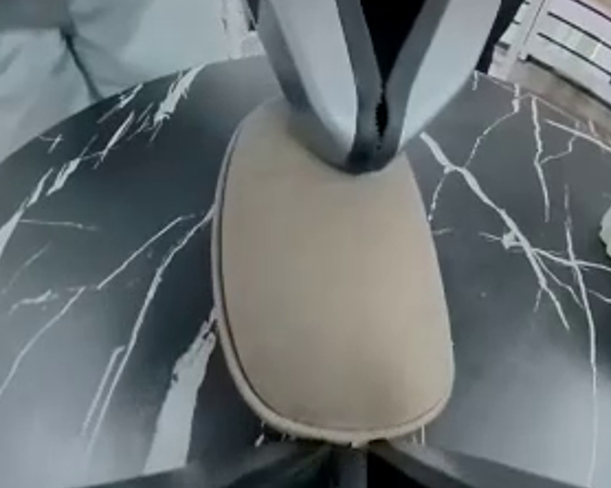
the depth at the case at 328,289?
Around 9.1 centimetres.
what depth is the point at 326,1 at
About 8.5 centimetres.
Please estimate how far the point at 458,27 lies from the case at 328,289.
Somewhere around 9.2 centimetres.
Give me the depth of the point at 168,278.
15.2 centimetres from the camera.
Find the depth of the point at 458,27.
Close to 9.0 centimetres.
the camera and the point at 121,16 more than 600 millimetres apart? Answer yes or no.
No.
